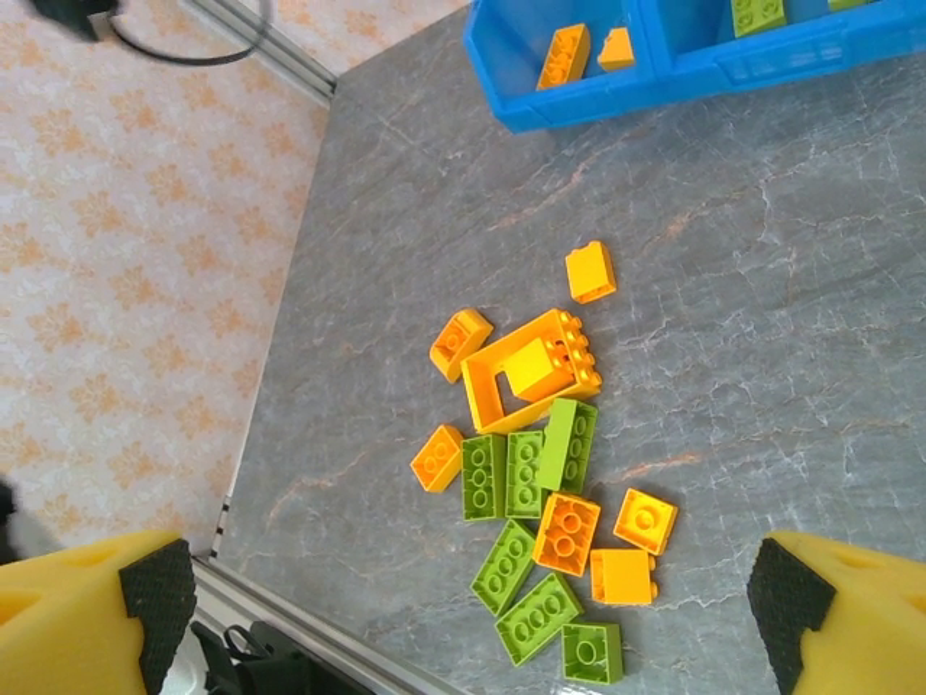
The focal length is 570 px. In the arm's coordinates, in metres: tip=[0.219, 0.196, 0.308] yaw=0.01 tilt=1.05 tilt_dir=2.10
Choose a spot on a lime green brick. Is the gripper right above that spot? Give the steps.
Lime green brick: pixel (593, 659)
Where the gripper would land: (833, 570)
Error right in the picture ≈ -0.135 m
Error up in the picture ≈ -0.049 m
Picture right, in the arm's axes = (cos(yaw), sin(yaw)) = (cos(0.01), sin(0.01)) = (1.000, 0.010)
Picture up, in the arm's axes = (-sin(yaw), cos(yaw)) = (-0.010, 1.000)
Move = error right * picture right + error up * picture up = -0.135 * (1.000, 0.010) + (-0.049) * (-0.010, 1.000) = (-0.135, -0.050) m
Target = tip + move = (0.219, 0.196) + (-0.135, -0.050) = (0.084, 0.146) m
Length of the move = sqrt((-0.135)^2 + (-0.050)^2) = 0.144 m
Lined up (within 0.02 m)? 0.144 >= 0.02, so no
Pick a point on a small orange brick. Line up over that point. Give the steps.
Small orange brick: pixel (439, 462)
Where the gripper would land: (833, 570)
Error right in the picture ≈ -0.267 m
Error up in the picture ≈ 0.089 m
Picture right, in the arm's axes = (cos(yaw), sin(yaw)) = (cos(0.01), sin(0.01)) = (1.000, 0.010)
Picture up, in the arm's axes = (-sin(yaw), cos(yaw)) = (-0.010, 1.000)
Move = error right * picture right + error up * picture up = -0.267 * (1.000, 0.010) + 0.089 * (-0.010, 1.000) = (-0.268, 0.086) m
Target = tip + move = (0.219, 0.196) + (-0.268, 0.086) = (-0.049, 0.282) m
Length of the move = sqrt((-0.268)^2 + 0.086^2) = 0.281 m
Already lined up (within 0.02 m)? 0.281 >= 0.02, so no
